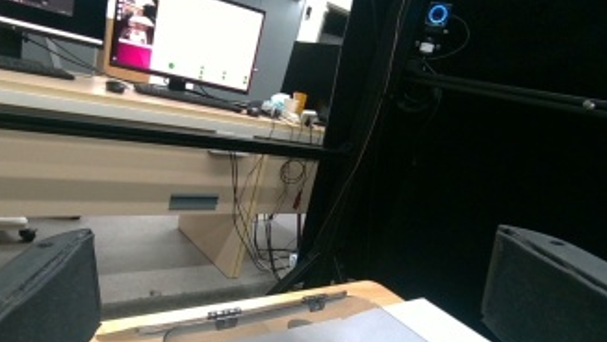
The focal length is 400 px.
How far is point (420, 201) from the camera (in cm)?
152.8
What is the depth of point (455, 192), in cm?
140.2
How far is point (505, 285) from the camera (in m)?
0.088
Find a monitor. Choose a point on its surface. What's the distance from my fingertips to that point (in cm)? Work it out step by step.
Where the fingertips would meet: pixel (284, 243), depth: about 11.4 cm
Monitor: pixel (184, 36), depth: about 165.1 cm
Forward = object depth - fingertip depth = 165.1 - 11.4 = 153.7 cm
Right of the fingertips: about -27.9 cm
Down from the fingertips: about -75.1 cm
Distance = sqrt(forward^2 + right^2 + down^2) = sqrt(153.7^2 + (-27.9)^2 + (-75.1)^2) = 173.3 cm
